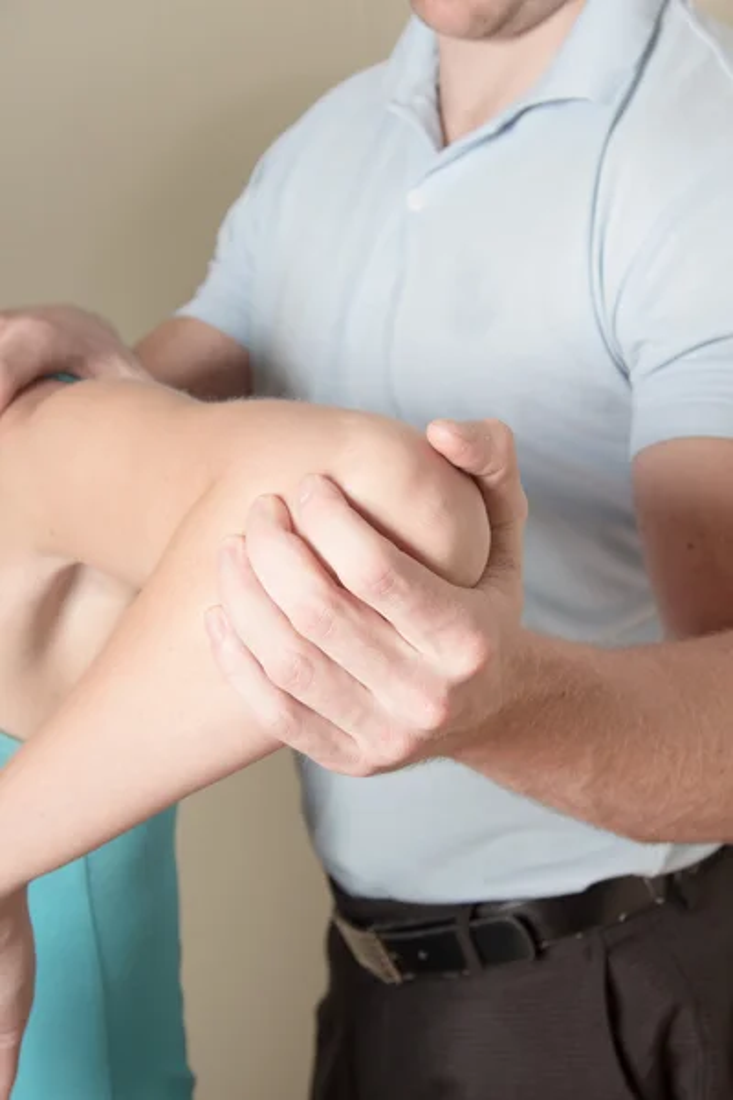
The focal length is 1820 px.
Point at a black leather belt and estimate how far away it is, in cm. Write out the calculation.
Location: (506, 926)
Opposite edges: (356, 959), (730, 849)
Size in pixels = sqrt((730 - 356)**2 + (959 - 849)**2) = 390 px
Physical size ~ 26.5 cm
Depth = focal length * physical size / size in pixels = 1820 * 26.5 / 390 = 123.7 cm
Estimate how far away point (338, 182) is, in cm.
128.8
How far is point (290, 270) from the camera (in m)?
1.296
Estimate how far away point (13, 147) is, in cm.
136.6
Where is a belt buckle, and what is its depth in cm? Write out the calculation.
Location: (369, 952)
Opposite edges: (334, 913), (400, 983)
Size in pixels = sqrt((400 - 334)**2 + (983 - 913)**2) = 96 px
Physical size ~ 6.8 cm
Depth = focal length * physical size / size in pixels = 1820 * 6.8 / 96 = 128.9 cm
